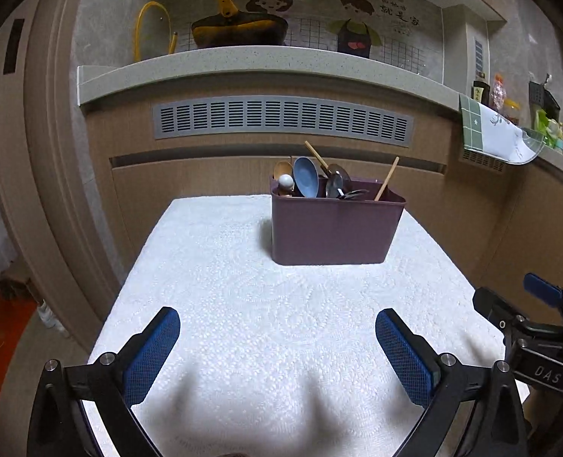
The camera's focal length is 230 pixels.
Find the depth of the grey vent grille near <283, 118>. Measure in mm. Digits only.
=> 447
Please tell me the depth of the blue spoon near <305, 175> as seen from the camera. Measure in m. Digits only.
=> 0.328
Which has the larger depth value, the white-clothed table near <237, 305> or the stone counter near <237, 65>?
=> stone counter
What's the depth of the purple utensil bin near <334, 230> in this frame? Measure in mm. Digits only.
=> 300
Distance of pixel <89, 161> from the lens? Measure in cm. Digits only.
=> 42.0
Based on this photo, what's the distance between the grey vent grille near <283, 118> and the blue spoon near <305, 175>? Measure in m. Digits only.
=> 0.196
